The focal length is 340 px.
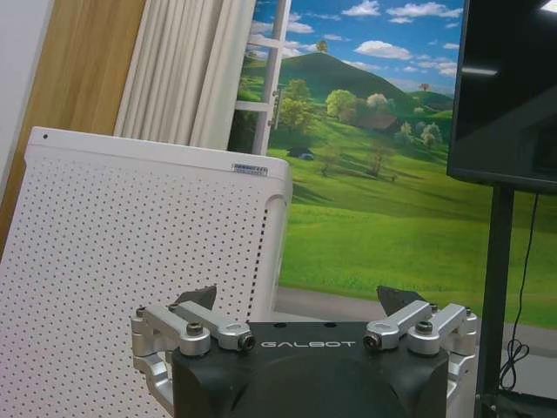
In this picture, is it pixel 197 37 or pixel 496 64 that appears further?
pixel 197 37

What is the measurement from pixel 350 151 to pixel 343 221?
0.803ft

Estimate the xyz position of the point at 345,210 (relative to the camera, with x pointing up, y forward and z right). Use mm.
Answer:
(10, 1163, 221)

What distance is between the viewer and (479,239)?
43.65 inches

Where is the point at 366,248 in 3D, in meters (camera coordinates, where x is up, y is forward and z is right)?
(-0.117, 1.139, 0.289)

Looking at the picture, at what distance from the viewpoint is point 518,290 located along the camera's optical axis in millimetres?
1078

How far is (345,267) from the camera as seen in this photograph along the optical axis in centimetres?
113.7

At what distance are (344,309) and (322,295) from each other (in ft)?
0.272

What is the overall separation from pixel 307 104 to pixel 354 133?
198 millimetres

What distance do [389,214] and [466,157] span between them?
0.323 meters

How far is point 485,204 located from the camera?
1122 mm

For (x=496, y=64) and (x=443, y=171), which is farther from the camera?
(x=443, y=171)

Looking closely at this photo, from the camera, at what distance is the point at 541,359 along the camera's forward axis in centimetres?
104.4

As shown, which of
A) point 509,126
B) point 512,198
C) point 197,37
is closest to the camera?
point 509,126

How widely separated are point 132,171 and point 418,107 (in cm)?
96.7

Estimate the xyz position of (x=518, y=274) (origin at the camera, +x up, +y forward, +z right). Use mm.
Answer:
(-196, 1083, 760)

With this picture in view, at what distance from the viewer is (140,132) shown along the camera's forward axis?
110.4 centimetres

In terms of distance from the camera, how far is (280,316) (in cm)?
112.2

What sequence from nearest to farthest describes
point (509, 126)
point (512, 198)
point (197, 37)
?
point (509, 126) → point (512, 198) → point (197, 37)

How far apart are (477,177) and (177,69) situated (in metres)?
0.962

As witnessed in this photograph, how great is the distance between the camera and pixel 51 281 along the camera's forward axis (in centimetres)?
67.2

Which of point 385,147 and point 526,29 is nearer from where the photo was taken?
point 526,29

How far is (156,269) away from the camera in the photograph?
657 millimetres
